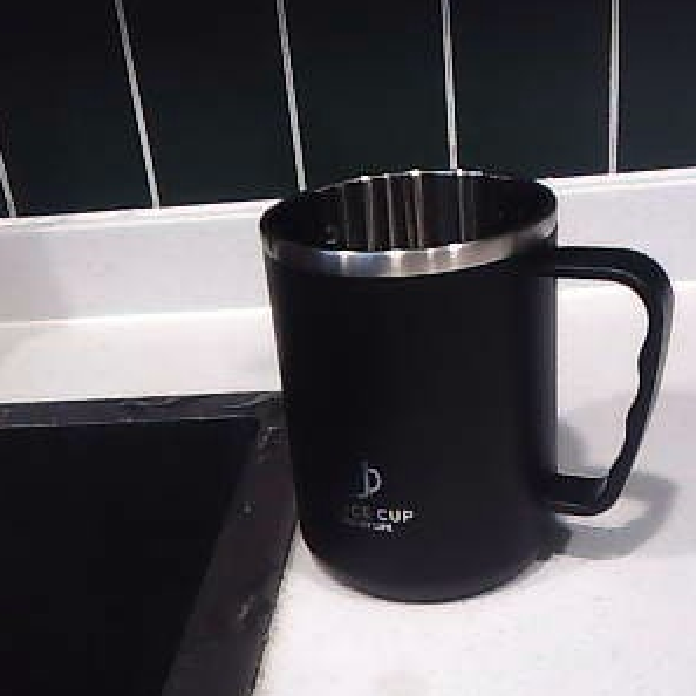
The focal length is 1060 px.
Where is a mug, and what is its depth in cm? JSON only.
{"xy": [430, 385], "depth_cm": 28.4}
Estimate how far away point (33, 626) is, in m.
0.492
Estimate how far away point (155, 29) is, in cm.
51.4
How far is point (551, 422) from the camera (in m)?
0.319
